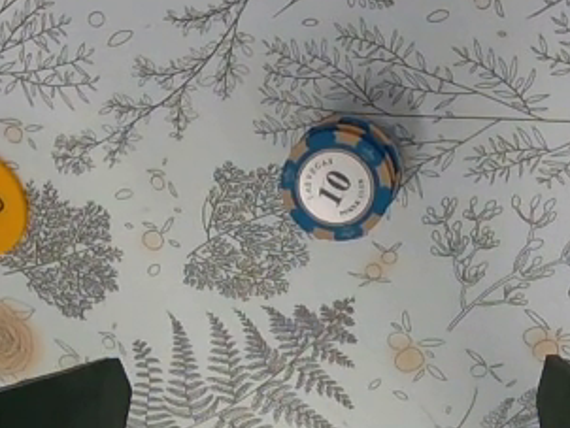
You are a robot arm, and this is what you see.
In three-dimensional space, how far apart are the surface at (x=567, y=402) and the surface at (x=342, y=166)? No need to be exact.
Roughly 148mm.
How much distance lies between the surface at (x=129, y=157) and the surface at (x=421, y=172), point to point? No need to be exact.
Just about 121mm.
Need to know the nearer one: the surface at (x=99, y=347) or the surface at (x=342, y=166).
I'd say the surface at (x=342, y=166).
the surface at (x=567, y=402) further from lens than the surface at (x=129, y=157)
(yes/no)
No
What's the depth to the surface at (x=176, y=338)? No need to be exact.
Somewhere near 336mm.
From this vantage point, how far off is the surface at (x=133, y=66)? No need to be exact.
I'd say 305mm.
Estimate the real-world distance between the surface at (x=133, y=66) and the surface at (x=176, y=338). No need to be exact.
Best guess: 119mm.
